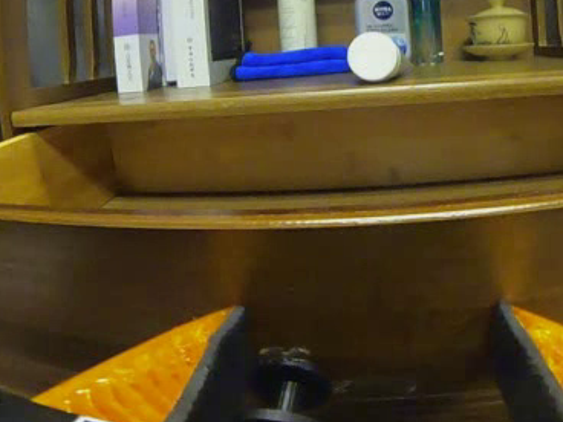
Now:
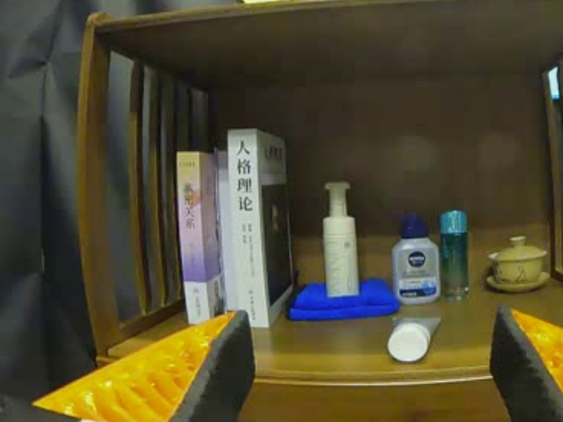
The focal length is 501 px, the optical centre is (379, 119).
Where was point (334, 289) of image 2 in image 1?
[288, 47]
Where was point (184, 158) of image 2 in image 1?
out of view
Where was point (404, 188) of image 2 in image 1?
out of view
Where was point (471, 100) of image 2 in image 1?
out of view
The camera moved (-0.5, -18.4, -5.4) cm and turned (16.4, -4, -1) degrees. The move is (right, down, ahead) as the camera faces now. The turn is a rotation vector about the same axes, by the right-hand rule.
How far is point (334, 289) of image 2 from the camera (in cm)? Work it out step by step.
Match in image 1: (288, 47)
Lens distortion: too large to triangulate
Depth by eye ≈ 63.3 cm
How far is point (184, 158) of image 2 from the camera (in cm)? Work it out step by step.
Match in image 1: out of view, so can't triangulate
Depth by eye ≈ 56.1 cm
